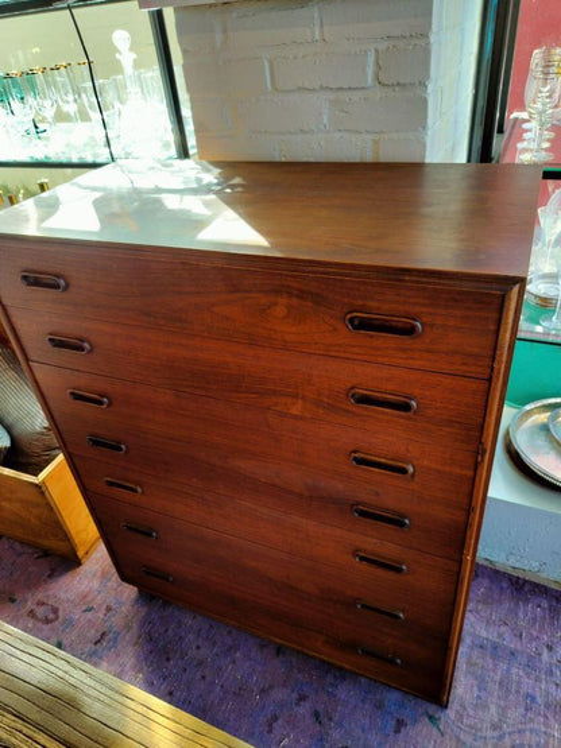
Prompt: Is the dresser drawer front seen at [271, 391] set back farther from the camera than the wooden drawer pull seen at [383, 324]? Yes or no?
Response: Yes

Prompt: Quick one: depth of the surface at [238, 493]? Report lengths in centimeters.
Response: 145.0

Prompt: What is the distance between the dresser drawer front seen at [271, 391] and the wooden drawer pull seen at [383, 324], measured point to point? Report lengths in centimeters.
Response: 26.4

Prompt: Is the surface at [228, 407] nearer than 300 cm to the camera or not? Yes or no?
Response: Yes

